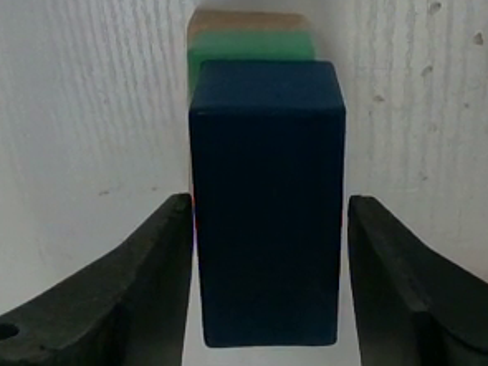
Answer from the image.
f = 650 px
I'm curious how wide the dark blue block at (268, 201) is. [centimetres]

3.0

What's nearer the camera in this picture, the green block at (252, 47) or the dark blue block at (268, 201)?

dark blue block

